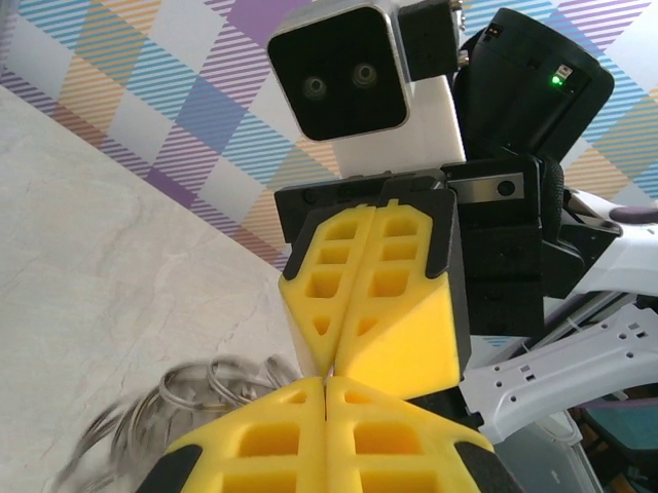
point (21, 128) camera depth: 52.9 cm.
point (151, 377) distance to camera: 38.9 cm.
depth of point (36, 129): 54.5 cm.
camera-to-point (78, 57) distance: 61.1 cm.
